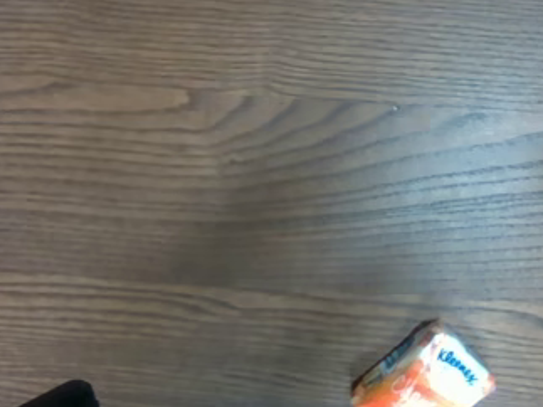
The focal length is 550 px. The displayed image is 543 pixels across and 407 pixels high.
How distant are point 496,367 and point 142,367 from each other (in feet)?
0.749

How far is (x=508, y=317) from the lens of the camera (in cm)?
32.6

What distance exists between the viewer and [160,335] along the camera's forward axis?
367mm

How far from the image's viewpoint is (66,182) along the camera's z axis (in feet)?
1.242

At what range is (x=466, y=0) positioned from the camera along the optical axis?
33.2 centimetres

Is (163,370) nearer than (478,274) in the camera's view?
No

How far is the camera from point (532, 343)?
0.323m

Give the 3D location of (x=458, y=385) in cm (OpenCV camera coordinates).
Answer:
(10.9, 10.7, 30.3)

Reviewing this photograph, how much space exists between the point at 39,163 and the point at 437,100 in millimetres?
257

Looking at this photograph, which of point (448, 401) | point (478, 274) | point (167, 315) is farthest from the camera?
point (167, 315)

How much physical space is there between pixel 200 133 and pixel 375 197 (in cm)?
11.8

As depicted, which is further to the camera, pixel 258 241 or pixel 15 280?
pixel 15 280

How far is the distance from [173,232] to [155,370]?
90mm

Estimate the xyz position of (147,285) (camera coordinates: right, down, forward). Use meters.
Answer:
(-0.077, 0.052, 0.369)

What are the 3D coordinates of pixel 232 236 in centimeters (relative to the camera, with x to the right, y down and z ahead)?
(-2.3, 2.1, 35.9)

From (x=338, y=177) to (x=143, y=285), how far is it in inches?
5.61

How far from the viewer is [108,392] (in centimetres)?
37.4

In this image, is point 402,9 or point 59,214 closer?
point 402,9

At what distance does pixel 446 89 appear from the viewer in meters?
0.334

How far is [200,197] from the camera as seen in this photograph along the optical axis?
363mm

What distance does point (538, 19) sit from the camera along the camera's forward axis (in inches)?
12.74

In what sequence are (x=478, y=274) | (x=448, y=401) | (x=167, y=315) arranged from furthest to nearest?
(x=167, y=315) → (x=478, y=274) → (x=448, y=401)

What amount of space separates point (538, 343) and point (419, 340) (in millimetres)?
80
